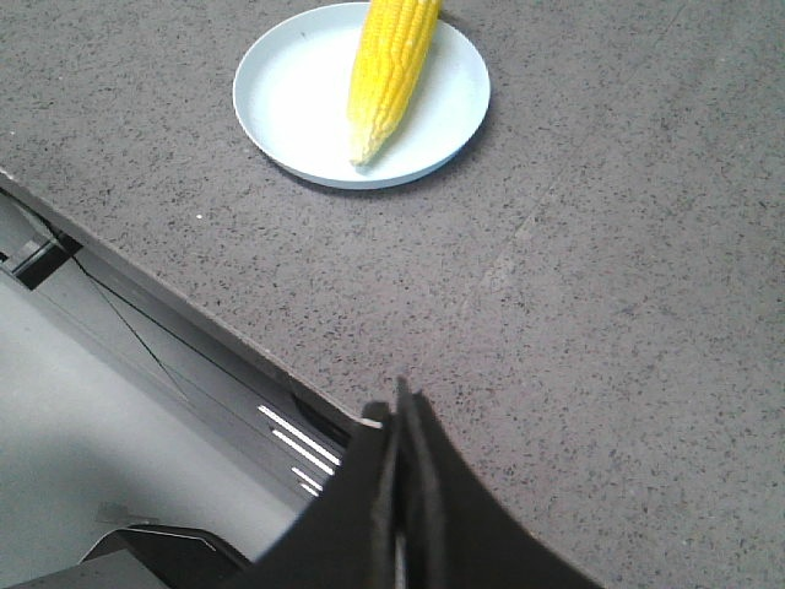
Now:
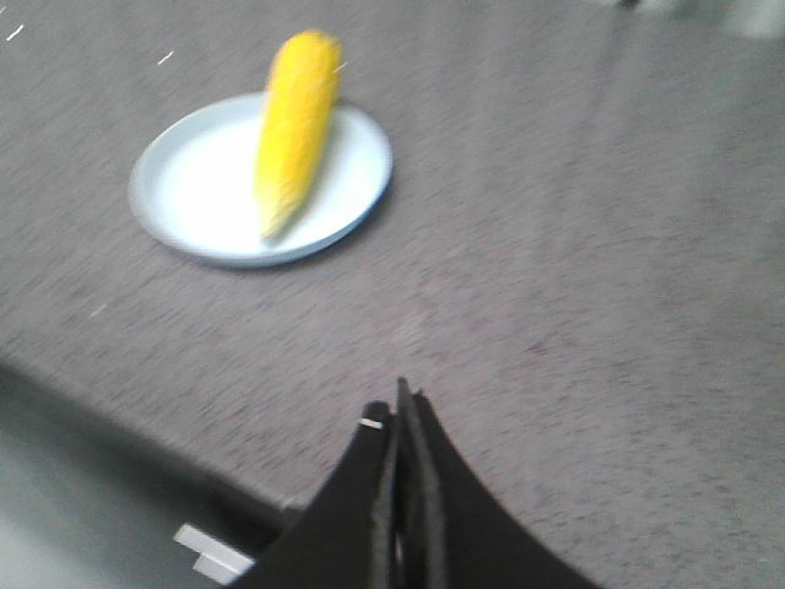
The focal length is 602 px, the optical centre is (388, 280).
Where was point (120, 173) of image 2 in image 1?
[219, 75]
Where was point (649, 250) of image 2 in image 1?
[763, 218]
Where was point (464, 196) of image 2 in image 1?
[569, 136]
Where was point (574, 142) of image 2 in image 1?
[697, 85]
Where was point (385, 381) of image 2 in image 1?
[470, 323]
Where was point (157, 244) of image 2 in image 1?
[254, 156]
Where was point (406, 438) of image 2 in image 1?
on the gripper
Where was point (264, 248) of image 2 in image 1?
[356, 173]
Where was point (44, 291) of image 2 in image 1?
[147, 192]
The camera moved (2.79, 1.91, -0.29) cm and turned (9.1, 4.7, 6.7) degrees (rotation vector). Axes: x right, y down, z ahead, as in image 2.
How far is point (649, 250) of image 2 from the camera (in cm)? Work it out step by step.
Same point in image 1: (763, 218)
Lens distortion: small
With the camera's turn undone = (763, 218) rotated by (-9.1, -4.7, -6.7) degrees = (691, 276)
Parallax in x = 691 - 649 = 42 px
Pixels from centre = 691 - 388 = 303 px
Depth = (focal length * move right - pixels from centre * move ahead) / parallax = (602 * 2.79 - 303 * (-0.29)) / 42 = (1679.58 - (-87.87)) / 42 = 1767.45 / 42 = 42.1 cm
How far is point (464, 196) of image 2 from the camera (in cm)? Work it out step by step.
Same point in image 1: (569, 136)
Lens distortion: small
With the camera's turn undone = (569, 136) rotated by (-9.1, -4.7, -6.7) degrees = (501, 220)
Parallax in x = 501 - 464 = 37 px
Pixels from centre = 501 - 388 = 113 px
Depth = (focal length * move right - pixels from centre * move ahead) / parallax = (602 * 2.79 - 113 * (-0.29)) / 37 = (1679.58 - (-32.77)) / 37 = 1712.35 / 37 = 46.3 cm
